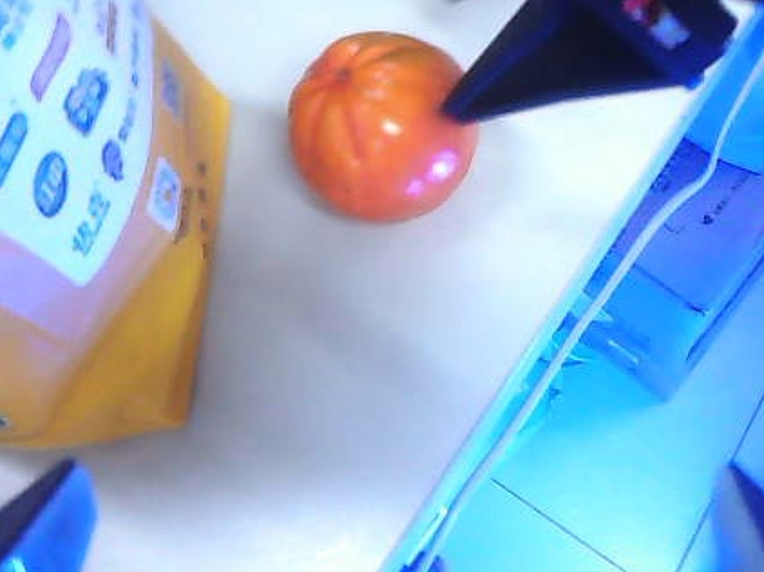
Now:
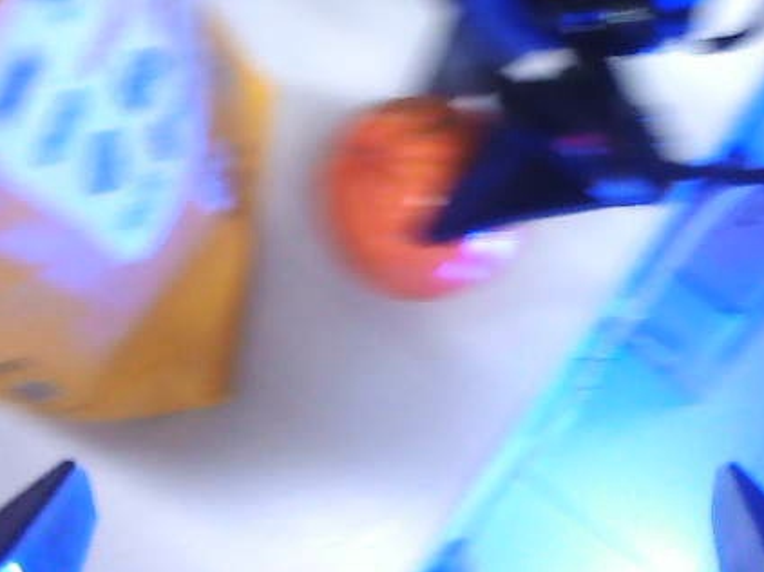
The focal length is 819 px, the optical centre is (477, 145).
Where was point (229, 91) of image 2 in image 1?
[180, 109]
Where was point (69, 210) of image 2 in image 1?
[18, 232]
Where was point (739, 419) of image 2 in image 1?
[711, 415]
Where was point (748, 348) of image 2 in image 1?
[717, 345]
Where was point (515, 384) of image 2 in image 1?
[476, 387]
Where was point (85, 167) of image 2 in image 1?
[32, 189]
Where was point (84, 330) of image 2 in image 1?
[39, 352]
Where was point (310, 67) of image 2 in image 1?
[265, 84]
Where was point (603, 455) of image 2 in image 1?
[580, 458]
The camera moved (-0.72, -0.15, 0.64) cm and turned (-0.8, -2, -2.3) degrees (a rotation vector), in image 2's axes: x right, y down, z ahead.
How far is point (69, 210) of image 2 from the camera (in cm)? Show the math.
Same point in image 1: (18, 232)
Lens distortion: small
Without the rotation = (18, 232) rotated by (0.8, 2, 2.3) degrees = (53, 201)
Parallax in x = 53 - 69 = -16 px
Pixels from centre = 53 - 477 = -424 px
Depth = (focal length · move right - pixels from centre · move ahead) / parallax = (819 · (-0.72) - (-424) · 0.64) / (-16) = (-589.68 - (-271.36)) / (-16) = -318.32 / (-16) = 19.9 cm
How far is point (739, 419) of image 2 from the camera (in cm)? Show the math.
Same point in image 1: (711, 415)
Lens distortion: small
Without the rotation = (711, 415) rotated by (0.8, 2, 2.3) degrees = (730, 415)
Parallax in x = 730 - 739 = -9 px, too small to triangulate
Estimated depth ≈ 101.2 cm
